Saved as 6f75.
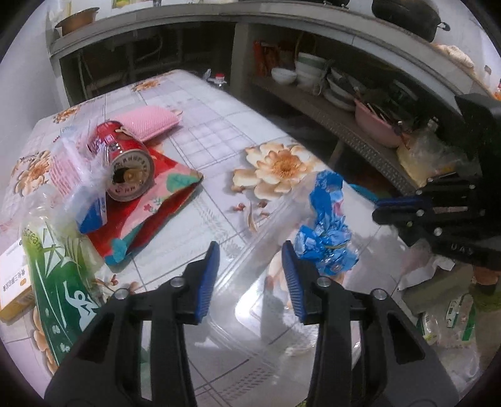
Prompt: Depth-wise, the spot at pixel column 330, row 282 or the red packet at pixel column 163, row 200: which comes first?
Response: The spot at pixel column 330, row 282.

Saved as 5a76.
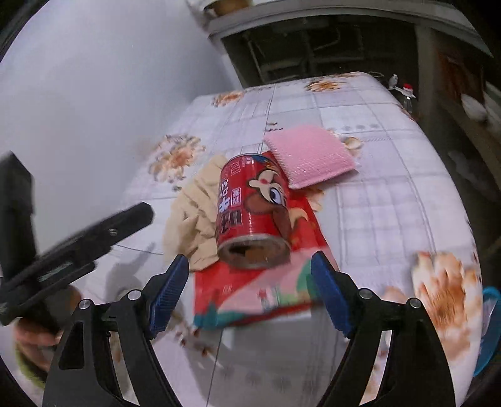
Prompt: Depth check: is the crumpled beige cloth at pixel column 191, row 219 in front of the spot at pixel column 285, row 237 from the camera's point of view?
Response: Nope.

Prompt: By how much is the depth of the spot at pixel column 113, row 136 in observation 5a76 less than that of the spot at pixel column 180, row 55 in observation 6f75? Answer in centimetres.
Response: 64 cm.

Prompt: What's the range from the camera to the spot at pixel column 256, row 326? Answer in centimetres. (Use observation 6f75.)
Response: Approximately 13 cm.

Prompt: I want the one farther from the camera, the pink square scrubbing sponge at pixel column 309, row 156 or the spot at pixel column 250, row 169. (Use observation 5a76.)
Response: The pink square scrubbing sponge at pixel column 309, row 156.

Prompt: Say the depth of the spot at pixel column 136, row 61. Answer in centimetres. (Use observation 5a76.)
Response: Approximately 35 cm.

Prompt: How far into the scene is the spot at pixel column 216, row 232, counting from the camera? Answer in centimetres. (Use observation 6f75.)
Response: Approximately 18 cm.

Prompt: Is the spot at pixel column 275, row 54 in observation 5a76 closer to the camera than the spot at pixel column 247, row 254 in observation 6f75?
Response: Nope.

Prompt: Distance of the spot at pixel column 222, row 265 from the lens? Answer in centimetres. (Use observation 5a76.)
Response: Approximately 19 cm.

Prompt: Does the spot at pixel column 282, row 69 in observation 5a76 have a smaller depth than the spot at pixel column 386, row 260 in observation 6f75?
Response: Nope.

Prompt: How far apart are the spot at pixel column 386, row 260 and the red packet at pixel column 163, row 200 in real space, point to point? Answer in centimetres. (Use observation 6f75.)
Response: Approximately 25 cm.

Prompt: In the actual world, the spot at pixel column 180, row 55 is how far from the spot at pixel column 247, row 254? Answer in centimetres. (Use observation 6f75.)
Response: Approximately 141 cm.

